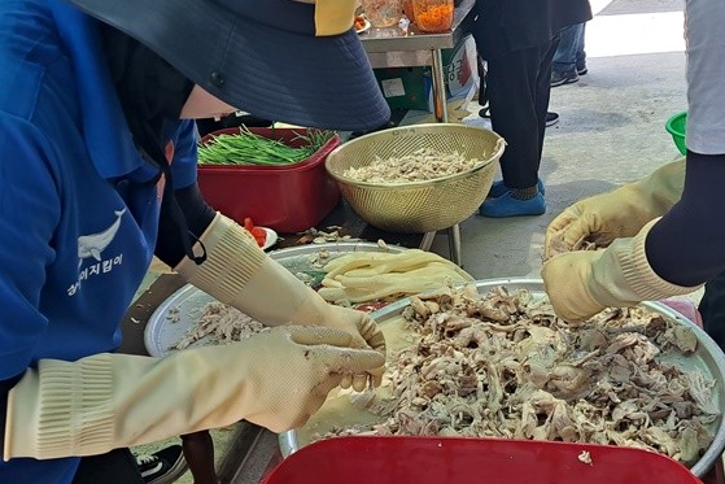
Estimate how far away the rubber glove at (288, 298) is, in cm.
107.0
